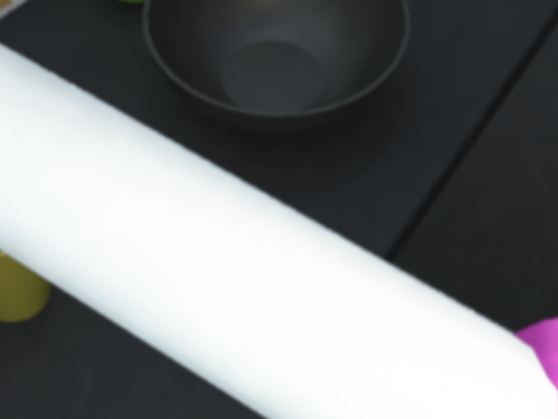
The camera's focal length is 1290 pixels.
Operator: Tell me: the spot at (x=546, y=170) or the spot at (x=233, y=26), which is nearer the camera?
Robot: the spot at (x=233, y=26)
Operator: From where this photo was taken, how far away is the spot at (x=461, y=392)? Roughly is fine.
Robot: 30 centimeters
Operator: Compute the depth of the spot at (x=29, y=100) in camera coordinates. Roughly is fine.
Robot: 33 centimeters
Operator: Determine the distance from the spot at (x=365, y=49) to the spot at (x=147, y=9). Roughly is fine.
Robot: 16 centimeters
